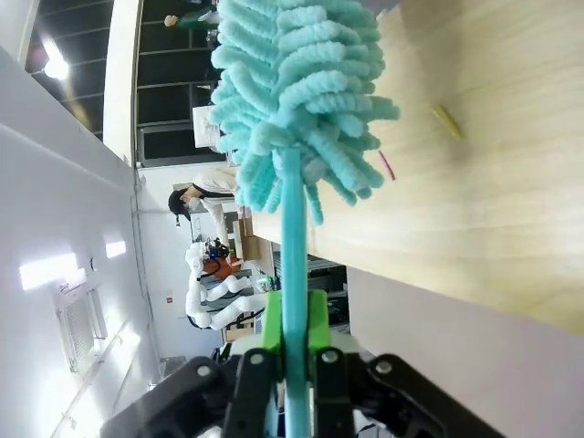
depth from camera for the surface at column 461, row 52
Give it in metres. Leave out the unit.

0.14

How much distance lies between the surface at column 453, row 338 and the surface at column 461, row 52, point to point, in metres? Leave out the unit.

0.64

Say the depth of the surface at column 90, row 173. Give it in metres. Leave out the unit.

3.43

